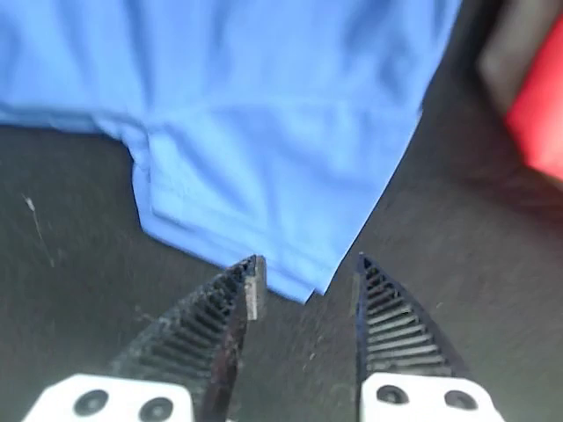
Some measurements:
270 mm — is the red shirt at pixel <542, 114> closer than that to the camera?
yep
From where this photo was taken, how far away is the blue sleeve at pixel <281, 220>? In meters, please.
0.22 m
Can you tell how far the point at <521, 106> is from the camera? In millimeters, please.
182 mm
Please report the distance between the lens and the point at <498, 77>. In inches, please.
8 in
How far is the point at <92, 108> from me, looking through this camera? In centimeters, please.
20 cm
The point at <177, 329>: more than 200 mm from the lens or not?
nope
